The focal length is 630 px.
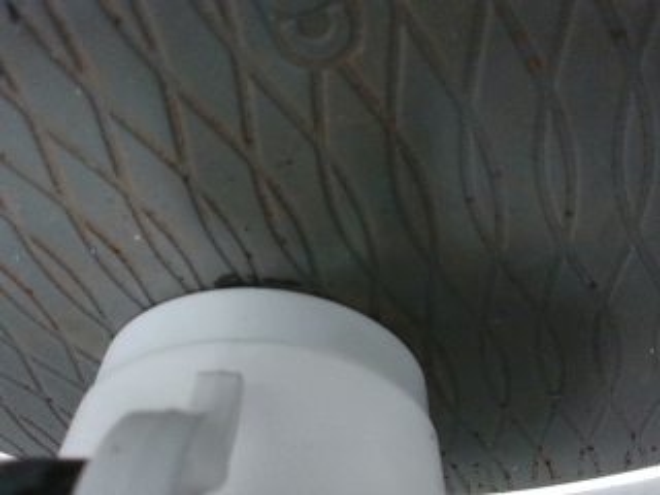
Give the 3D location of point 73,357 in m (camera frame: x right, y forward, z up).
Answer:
(-0.051, 0.121, -0.021)

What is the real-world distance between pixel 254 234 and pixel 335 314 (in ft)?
0.066

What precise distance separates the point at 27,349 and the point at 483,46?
0.098 meters

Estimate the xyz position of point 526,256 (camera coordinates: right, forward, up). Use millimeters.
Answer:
(29, 99, -2)

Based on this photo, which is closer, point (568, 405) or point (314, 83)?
point (314, 83)

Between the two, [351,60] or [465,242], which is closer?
[351,60]

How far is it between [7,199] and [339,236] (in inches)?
1.95

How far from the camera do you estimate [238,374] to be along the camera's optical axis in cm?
9.5

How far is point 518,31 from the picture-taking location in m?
0.074

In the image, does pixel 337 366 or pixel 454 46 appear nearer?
pixel 454 46

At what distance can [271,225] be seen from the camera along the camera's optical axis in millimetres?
96

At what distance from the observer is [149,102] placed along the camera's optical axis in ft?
0.268

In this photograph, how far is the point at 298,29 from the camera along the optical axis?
74 millimetres

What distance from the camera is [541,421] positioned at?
0.432ft

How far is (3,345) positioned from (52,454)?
0.041 metres

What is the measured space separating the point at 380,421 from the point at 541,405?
0.150ft

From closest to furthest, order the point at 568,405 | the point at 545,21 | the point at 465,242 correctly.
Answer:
the point at 545,21
the point at 465,242
the point at 568,405

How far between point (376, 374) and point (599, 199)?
43mm

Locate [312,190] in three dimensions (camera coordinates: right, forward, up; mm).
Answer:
(-4, 91, 8)

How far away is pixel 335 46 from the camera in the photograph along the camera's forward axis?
0.248ft

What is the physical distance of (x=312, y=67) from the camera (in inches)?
3.06

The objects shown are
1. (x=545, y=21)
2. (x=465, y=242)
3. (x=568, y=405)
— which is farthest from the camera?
(x=568, y=405)

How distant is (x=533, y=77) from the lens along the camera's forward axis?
7.8 centimetres
